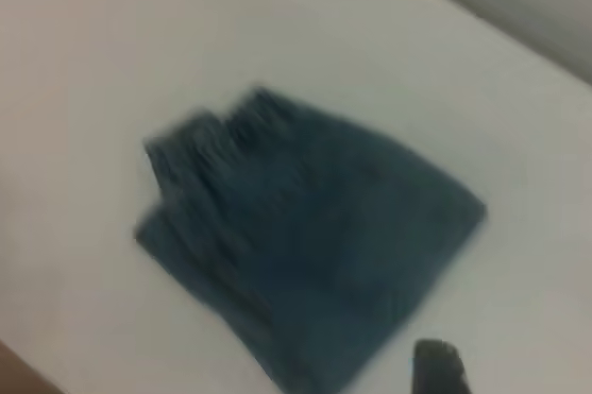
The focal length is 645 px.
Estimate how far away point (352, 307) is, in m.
0.597
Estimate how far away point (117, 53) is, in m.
0.679
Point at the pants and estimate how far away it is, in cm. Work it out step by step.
Position in the image: (310, 237)
Edge pixels: (184, 122), (405, 320)
Span in the image = sqrt((405 - 184)^2 + (320 - 122)^2) = 297 px
Physical span: about 29.3 cm
Depth = focal length * physical span / span in the image = 645 * 29.3 / 297 = 63.6 cm
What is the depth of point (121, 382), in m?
0.556
